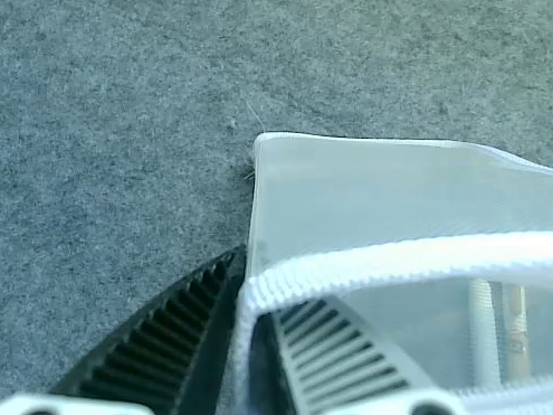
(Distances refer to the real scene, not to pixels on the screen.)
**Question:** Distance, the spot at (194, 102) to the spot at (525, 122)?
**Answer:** 197 mm

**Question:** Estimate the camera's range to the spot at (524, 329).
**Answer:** 252 mm

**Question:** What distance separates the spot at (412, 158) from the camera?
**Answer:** 281 mm

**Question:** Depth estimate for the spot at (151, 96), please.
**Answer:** 316 mm

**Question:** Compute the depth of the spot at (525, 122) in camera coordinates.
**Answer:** 297 mm

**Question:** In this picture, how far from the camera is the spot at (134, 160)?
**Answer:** 305 mm

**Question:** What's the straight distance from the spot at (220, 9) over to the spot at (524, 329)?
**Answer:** 259 mm

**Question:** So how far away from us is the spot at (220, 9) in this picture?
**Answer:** 330 mm

